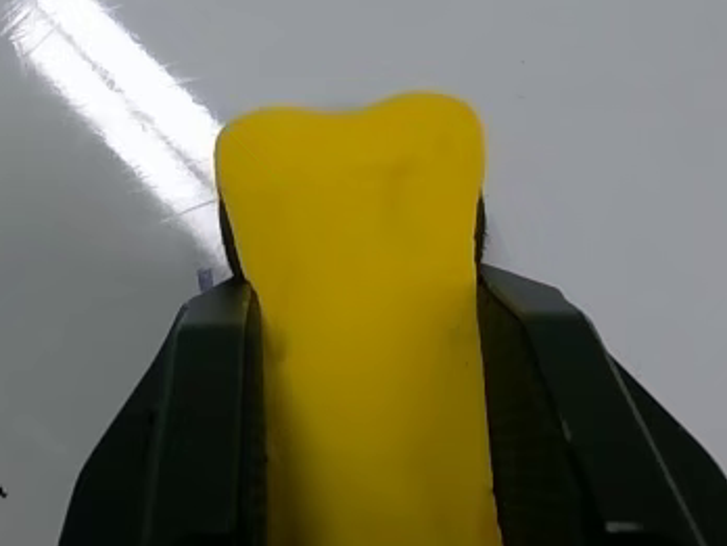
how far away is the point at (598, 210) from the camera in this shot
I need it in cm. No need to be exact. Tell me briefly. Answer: The point at (598, 210) is at a depth of 13 centimeters.
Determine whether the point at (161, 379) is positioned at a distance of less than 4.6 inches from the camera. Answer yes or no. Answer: Yes
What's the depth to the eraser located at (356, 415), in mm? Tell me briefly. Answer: The eraser located at (356, 415) appears at a camera distance of 92 millimeters.
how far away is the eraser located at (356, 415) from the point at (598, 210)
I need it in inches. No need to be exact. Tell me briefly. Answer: Going straight from the point at (598, 210) to the eraser located at (356, 415) covers 2 inches.
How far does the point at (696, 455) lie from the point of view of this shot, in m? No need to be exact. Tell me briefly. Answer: Seen from the camera, the point at (696, 455) lies at a depth of 0.07 meters.
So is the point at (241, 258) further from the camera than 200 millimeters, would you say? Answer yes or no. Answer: No
